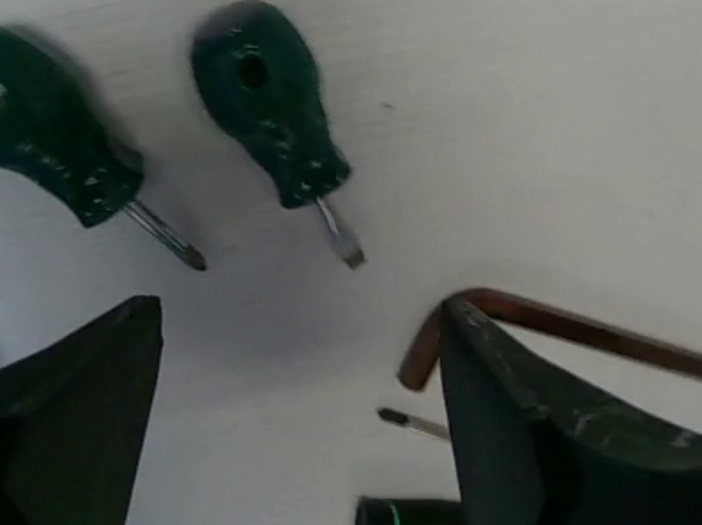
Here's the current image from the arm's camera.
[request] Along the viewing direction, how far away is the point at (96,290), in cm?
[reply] Maybe 23.2 centimetres.
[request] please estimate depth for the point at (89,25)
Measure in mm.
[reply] The depth is 195 millimetres.
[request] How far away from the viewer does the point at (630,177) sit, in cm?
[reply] Estimated at 25.7 centimetres.
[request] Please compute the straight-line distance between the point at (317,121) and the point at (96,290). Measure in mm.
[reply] Around 97 millimetres, point to point.
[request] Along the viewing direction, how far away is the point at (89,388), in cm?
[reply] It's roughly 10.7 centimetres from the lens.
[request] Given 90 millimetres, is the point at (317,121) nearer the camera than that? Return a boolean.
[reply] false
